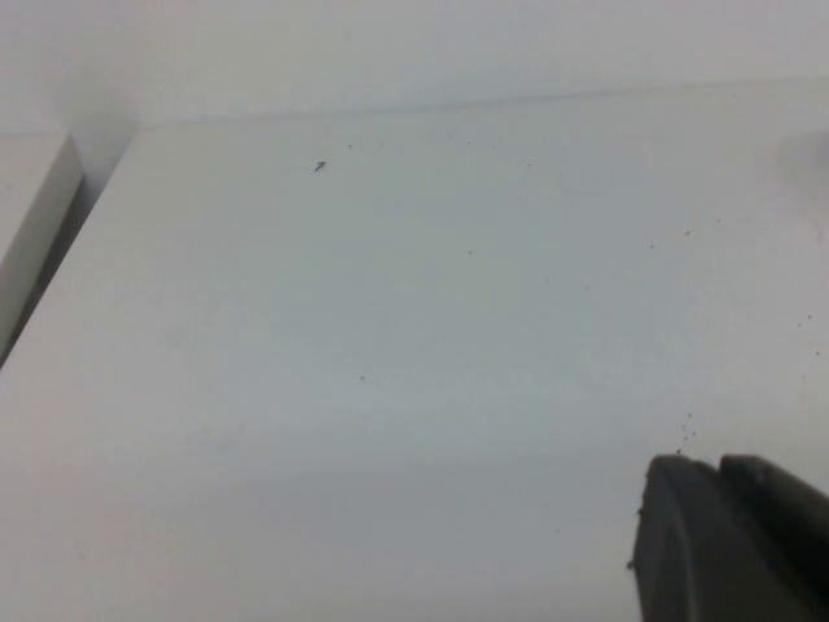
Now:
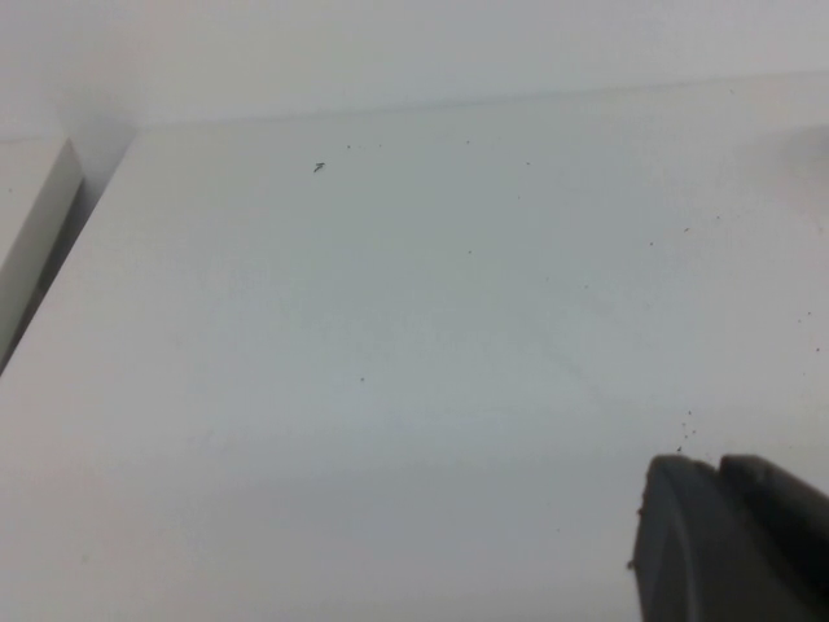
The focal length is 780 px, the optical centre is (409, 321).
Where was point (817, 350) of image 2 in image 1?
[817, 352]
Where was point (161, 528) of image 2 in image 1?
[159, 524]
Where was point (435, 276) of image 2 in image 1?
[436, 276]
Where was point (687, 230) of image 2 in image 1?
[687, 232]
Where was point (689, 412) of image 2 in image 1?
[689, 413]
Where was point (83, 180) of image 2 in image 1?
[83, 177]
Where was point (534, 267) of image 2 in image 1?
[534, 268]
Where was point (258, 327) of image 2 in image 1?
[258, 324]
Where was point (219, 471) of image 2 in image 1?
[218, 467]
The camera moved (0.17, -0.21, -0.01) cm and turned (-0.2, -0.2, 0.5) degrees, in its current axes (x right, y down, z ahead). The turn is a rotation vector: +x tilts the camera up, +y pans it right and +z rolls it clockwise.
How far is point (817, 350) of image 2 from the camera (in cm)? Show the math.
In image 1: (817, 352)
Lens distortion: small
With the camera's turn undone = (817, 352) rotated by (0.2, 0.2, -0.5) degrees = (821, 346)
Disparity in x = 821 - 817 = 4 px, too small to triangulate
Depth by eye ≈ 34.2 cm
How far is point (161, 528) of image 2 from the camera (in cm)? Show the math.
In image 1: (159, 524)
Lens distortion: small
With the camera's turn undone = (159, 524) rotated by (0.2, 0.2, -0.5) degrees = (164, 523)
Disparity in y = 523 - 528 = -5 px, too small to triangulate
Depth by eye ≈ 30.4 cm
